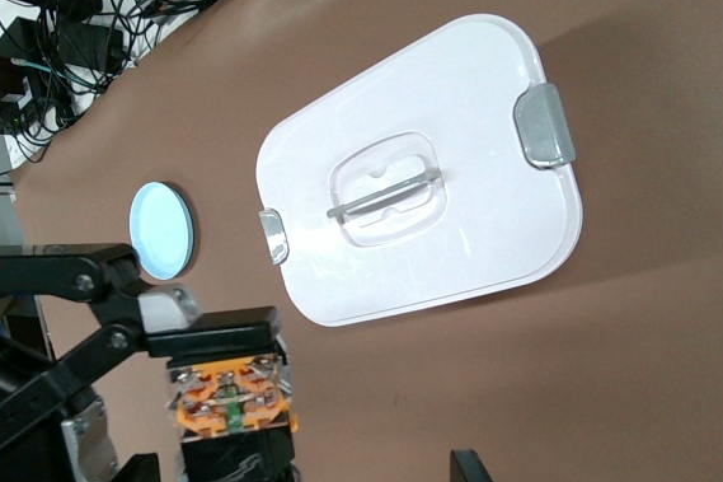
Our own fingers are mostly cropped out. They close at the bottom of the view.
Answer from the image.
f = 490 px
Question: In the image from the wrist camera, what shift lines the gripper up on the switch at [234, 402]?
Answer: 1.8 cm to the left, 3.0 cm up.

